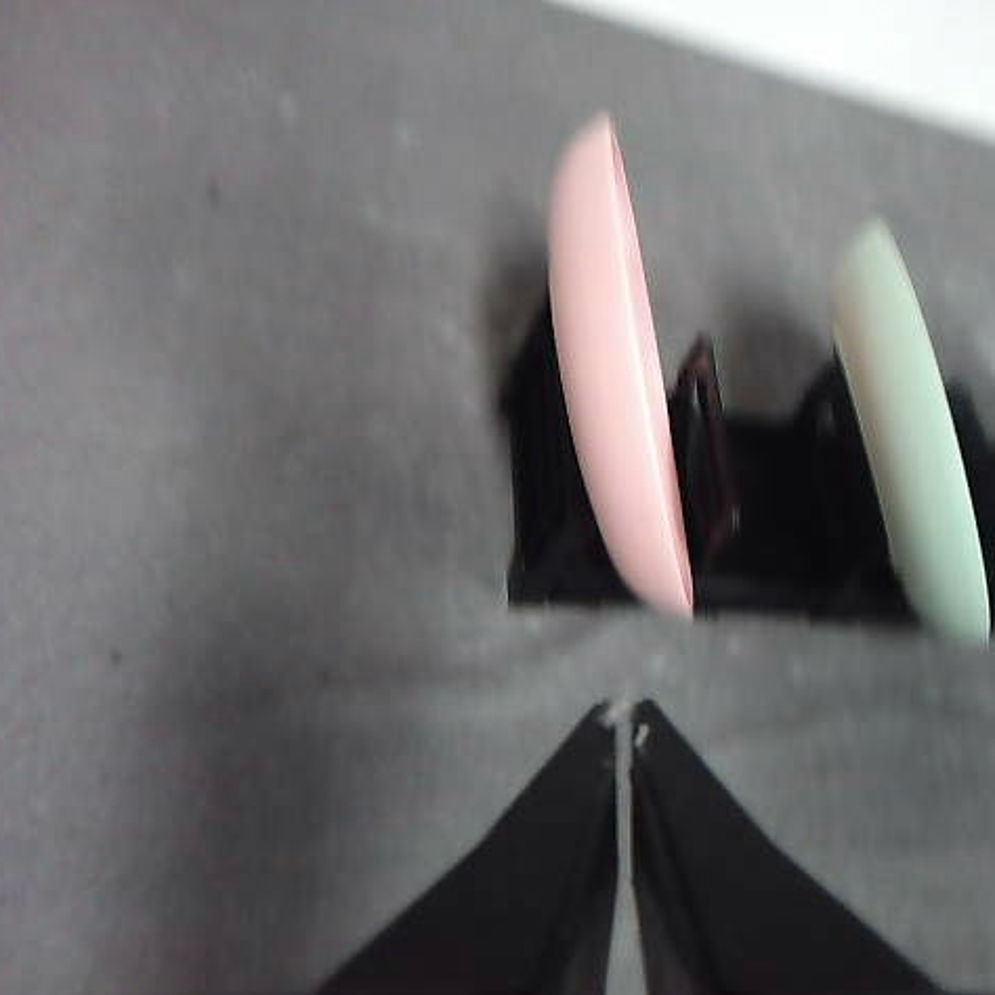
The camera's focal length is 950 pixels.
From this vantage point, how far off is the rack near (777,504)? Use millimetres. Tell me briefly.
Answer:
About 498 mm.
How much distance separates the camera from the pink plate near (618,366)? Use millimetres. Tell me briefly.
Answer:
Looks like 297 mm.
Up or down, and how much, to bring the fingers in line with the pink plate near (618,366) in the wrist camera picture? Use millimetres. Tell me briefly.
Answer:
A correction of 8 mm up.
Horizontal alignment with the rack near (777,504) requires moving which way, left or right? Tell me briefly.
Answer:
Pretty sure it's right.
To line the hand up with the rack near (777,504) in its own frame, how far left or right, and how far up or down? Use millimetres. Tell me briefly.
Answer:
Move the gripper 79 mm right and 103 mm down.
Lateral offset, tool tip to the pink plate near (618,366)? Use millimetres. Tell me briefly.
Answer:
Looks like 3 mm left.
